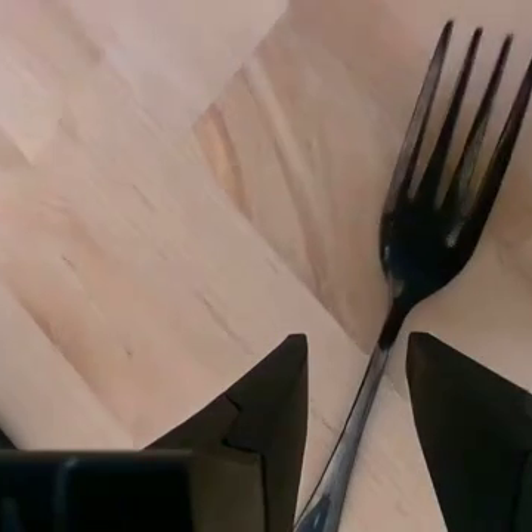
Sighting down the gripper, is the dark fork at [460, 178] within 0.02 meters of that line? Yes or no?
no
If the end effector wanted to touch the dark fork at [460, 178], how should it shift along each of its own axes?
0.023 meters right, then 0.036 meters up, then 0.016 meters forward
